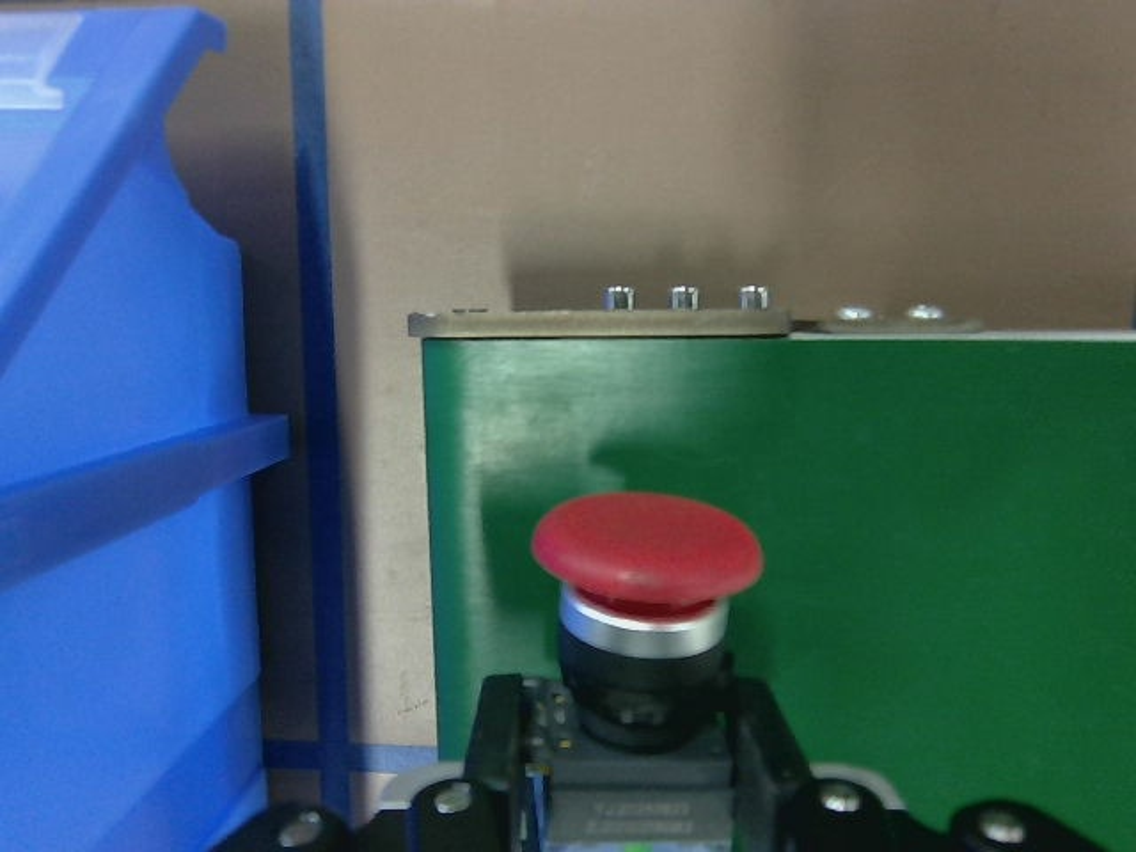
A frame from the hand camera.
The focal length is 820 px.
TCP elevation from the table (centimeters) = 9.5
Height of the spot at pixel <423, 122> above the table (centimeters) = 0.0
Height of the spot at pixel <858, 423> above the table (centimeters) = 6.8
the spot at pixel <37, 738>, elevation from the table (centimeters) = 10.8
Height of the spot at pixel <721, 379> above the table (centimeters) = 6.9
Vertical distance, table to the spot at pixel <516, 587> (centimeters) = 7.0
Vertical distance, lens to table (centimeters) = 24.5
